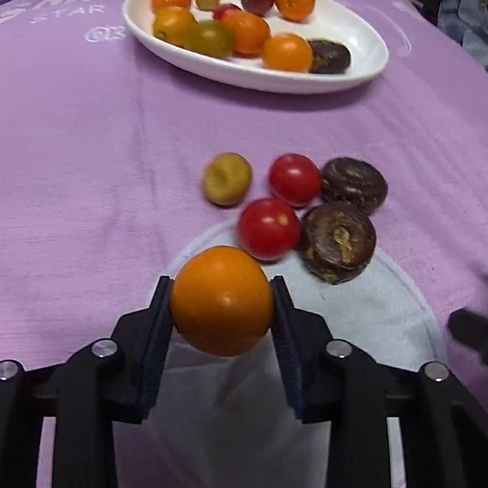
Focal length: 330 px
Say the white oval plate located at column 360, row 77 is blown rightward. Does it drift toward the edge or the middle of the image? the edge
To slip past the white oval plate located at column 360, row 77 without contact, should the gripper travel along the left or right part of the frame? left
